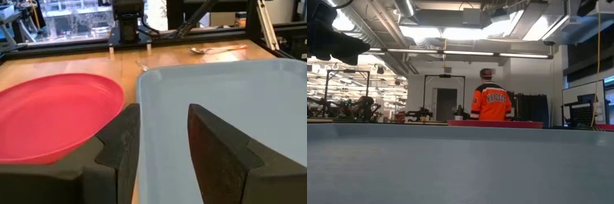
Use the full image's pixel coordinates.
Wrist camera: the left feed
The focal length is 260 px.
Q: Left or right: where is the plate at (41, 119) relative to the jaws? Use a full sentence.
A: Horizontally, the plate at (41, 119) is offset from the gripper to the left.
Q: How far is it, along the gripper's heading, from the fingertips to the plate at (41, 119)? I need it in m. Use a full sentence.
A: Measured along the approach axis, the fingertips are short of the plate at (41, 119) by 0.288 m.
